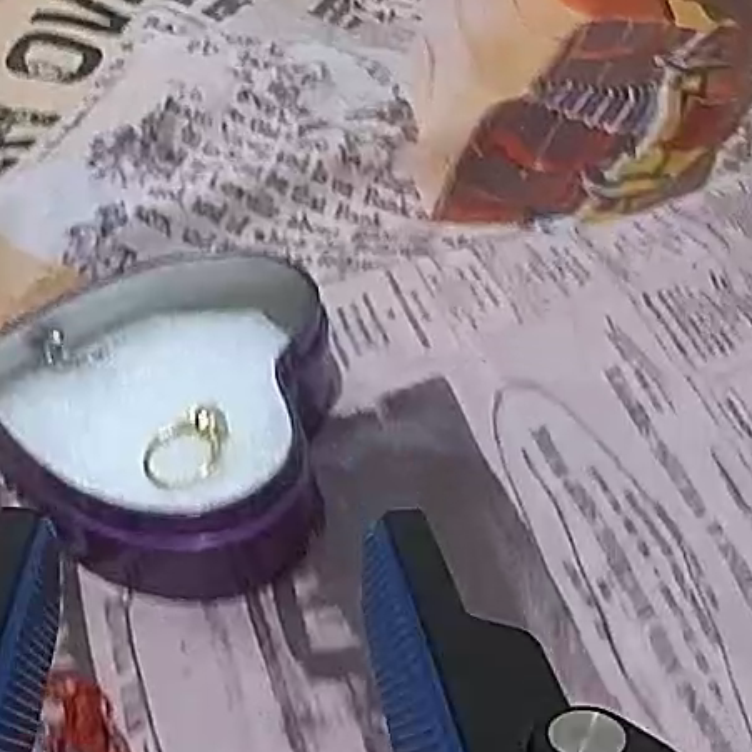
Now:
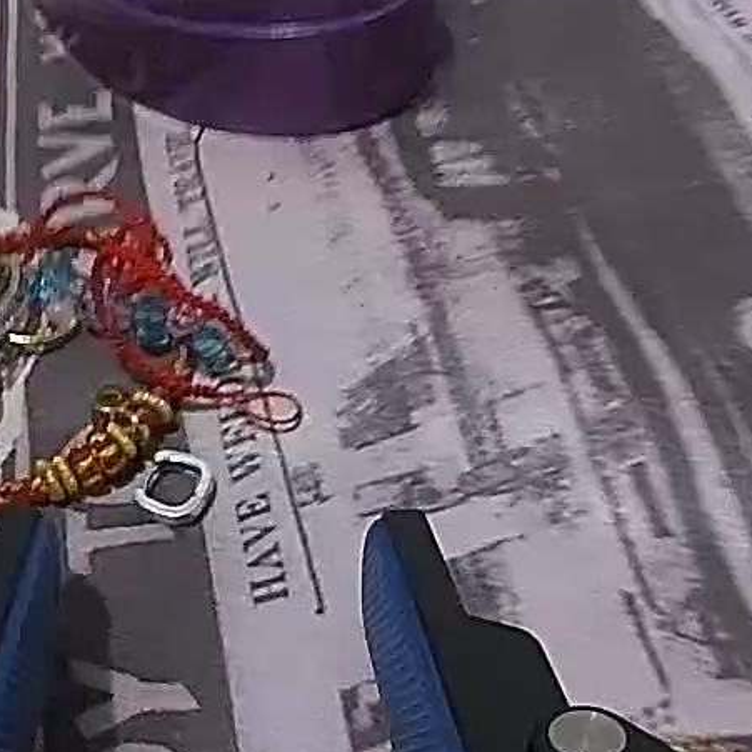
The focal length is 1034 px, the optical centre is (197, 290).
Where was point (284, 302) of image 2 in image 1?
[194, 750]
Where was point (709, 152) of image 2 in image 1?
[521, 598]
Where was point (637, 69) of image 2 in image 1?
[471, 528]
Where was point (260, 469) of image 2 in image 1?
out of view
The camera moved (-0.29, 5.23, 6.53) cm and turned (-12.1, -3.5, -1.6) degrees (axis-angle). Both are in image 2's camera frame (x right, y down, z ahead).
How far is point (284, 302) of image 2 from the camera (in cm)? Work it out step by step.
Match in image 1: (194, 750)
Lens distortion: too large to triangulate
Depth ≈ 16.2 cm
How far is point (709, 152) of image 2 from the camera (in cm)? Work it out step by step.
Match in image 1: (521, 598)
Lens distortion: too large to triangulate
Depth ≈ 16.9 cm
